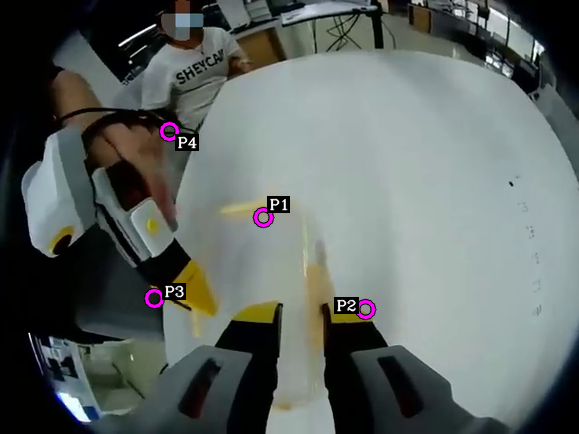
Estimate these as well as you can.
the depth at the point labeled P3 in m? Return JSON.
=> {"value_m": 0.258}
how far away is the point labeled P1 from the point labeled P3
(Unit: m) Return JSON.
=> {"value_m": 0.263}
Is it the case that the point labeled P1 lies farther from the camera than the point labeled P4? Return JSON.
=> {"value": false}
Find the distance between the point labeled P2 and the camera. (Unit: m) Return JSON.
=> {"value_m": 0.173}
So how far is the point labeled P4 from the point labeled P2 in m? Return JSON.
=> {"value_m": 0.491}
